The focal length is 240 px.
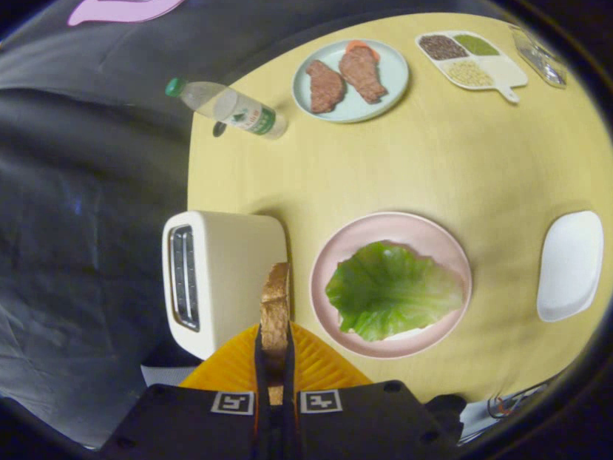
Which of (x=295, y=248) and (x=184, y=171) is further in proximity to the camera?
(x=184, y=171)

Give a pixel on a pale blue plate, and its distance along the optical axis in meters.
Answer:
(390, 86), 0.295 meters

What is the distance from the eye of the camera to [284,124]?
1.333 feet

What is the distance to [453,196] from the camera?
26.6 centimetres

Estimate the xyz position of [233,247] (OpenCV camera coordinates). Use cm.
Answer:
(-9.0, 2.5, 28.8)

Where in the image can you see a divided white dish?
[509,75]

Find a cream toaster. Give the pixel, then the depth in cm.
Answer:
[220,278], 26.4 cm

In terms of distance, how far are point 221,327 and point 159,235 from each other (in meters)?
0.619

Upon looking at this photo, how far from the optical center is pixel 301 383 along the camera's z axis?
0.079 m

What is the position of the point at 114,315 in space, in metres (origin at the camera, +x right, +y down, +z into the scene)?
(-0.624, 0.331, 0.571)

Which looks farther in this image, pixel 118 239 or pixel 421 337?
pixel 118 239

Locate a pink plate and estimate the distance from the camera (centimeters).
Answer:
(435, 234), 26.3 centimeters

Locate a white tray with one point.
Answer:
[571, 265]

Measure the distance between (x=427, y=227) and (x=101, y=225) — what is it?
2.701ft

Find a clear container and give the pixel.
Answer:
(540, 56)

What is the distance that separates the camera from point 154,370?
61.7 cm

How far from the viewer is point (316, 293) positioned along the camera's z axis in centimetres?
33.9

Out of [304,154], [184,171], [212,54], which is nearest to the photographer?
[304,154]

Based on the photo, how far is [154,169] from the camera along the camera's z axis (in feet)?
2.253

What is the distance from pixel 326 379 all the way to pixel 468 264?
0.760 feet

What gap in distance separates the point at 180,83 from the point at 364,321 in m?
0.439

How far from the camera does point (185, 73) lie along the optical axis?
20.24 inches

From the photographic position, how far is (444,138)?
10.60 inches
